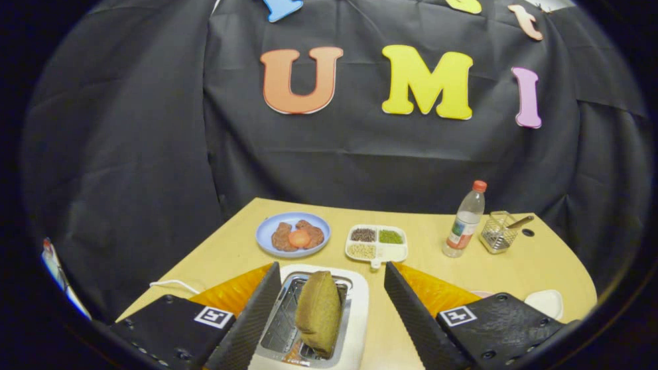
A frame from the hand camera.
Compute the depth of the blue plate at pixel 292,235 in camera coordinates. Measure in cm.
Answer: Maybe 54.9 centimeters.
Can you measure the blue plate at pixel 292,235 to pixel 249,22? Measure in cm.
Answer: It's about 98.1 centimeters.
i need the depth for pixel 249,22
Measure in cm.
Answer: Its depth is about 59.9 centimeters.
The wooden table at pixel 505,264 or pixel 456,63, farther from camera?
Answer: Pixel 456,63 is farther.
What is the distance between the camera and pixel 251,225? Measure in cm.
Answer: The depth is 61.3 centimeters.
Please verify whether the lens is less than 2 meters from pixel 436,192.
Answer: yes
